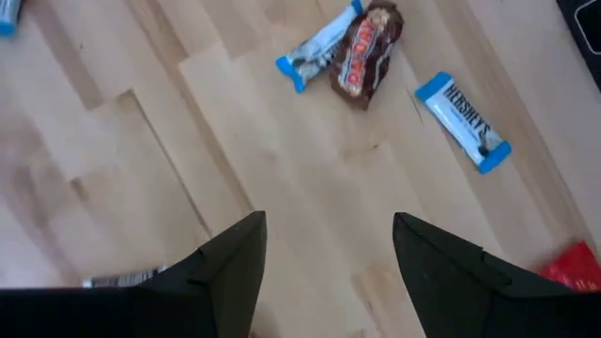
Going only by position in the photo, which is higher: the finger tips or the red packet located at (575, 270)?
the finger tips
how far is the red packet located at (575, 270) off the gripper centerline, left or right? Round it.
right by 9 inches
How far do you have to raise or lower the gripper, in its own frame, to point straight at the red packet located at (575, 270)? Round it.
down by 5 inches
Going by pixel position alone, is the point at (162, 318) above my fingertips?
no
